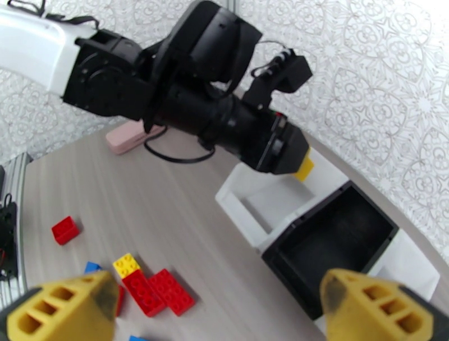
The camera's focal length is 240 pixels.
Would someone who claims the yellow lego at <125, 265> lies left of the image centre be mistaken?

no

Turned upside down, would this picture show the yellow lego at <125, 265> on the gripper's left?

no

